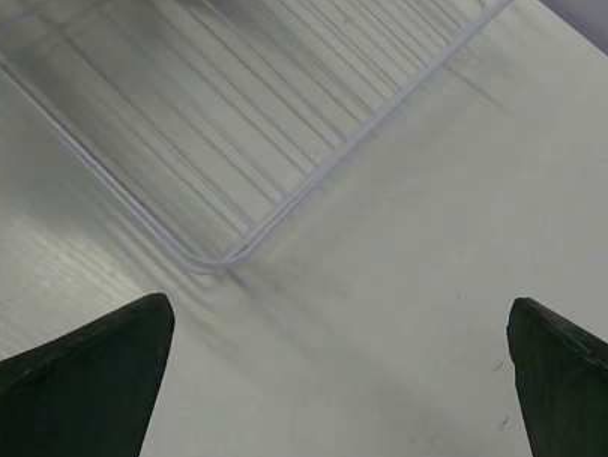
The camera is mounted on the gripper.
The point at [346, 187] appears at a camera distance of 40.7 cm.
The point at [508, 456] appears at a camera distance of 37.2 cm.
The point at [6, 221] appears at a camera distance of 35.9 cm.
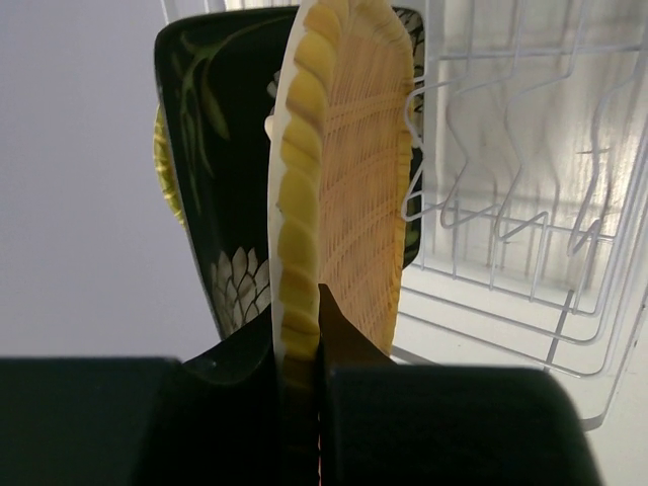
The point at [94, 201] appears at a camera distance of 33.7 cm.
The point at [532, 420] appears at a camera distance of 3.1 cm.
The point at [467, 316] appears at a camera distance of 36.5 cm.
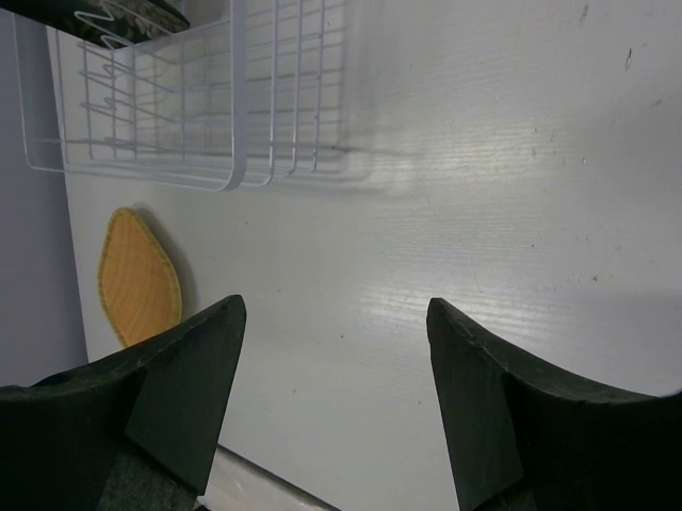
The point at [639, 301] appears at a camera distance of 23.4 cm.
The point at [645, 158] appears at a camera distance of 22.4 cm.
The point at [358, 450] appears at a camera distance of 38.0 cm.
